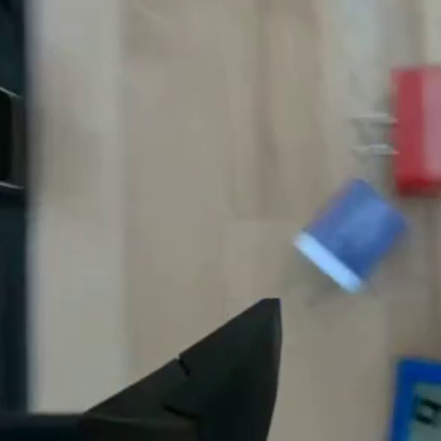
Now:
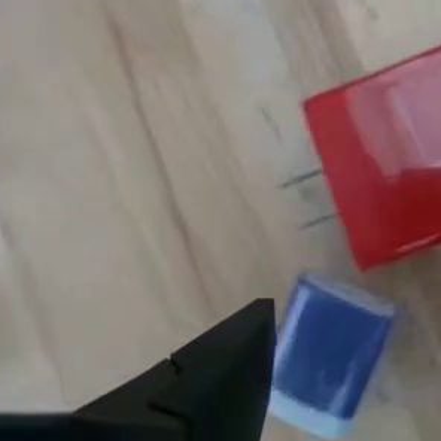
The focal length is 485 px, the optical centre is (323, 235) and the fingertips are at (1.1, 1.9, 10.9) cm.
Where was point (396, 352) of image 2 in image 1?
[391, 259]
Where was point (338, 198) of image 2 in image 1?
[399, 138]
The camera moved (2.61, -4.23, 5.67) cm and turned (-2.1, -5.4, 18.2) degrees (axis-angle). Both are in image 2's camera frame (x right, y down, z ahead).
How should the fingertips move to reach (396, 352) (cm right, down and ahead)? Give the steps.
Same point in image 1: (391, 259)
Lens distortion: small
Without the rotation = (391, 259) rotated by (2.1, 5.4, -18.2) degrees = (439, 212)
Shift in y = 212 - 352 = -140 px
Pixels from centre = 212 - 235 = -23 px
Depth = (focal length * move down - pixels from centre * move ahead) / shift = (485 * (-4.23) - (-23) * 5.67) / (-140) = (-2051.55 - (-130.41)) / (-140) = -1921.14 / (-140) = 13.7 cm
Right of the camera = (x - centre x) * depth / focal length = (396 - 323) * 13.7 / 485 = 2.1 cm
Down from the camera = (y - centre y) * depth / focal length = (352 - 235) * 13.7 / 485 = 3.3 cm
From the fingertips = (right, down, depth) - fingertips = (2.1, 3.3, 13.7) - (1.1, 1.9, 10.9) = (1.0, 1.4, 2.8) cm
Between the fingers? no
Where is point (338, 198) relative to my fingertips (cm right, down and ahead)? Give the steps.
Same point in image 1: (399, 138)
Lens distortion: small
Without the rotation = (399, 138) rotated by (2.1, 5.4, -18.2) degrees = (409, 91)
Shift in y = 91 - 198 = -107 px
Pixels from centre = 91 - 235 = -144 px
Depth = (focal length * move down - pixels from centre * move ahead) / shift = (485 * (-4.23) - (-144) * 5.67) / (-107) = (-2051.55 - (-816.48)) / (-107) = -1235.07 / (-107) = 11.5 cm
Right of the camera = (x - centre x) * depth / focal length = (338 - 323) * 11.5 / 485 = 0.4 cm
Down from the camera = (y - centre y) * depth / focal length = (198 - 235) * 11.5 / 485 = -0.9 cm
From the fingertips = (right, down, depth) - fingertips = (0.4, -0.9, 11.5) - (1.1, 1.9, 10.9) = (-0.7, -2.8, 0.6) cm
Between the fingers? no
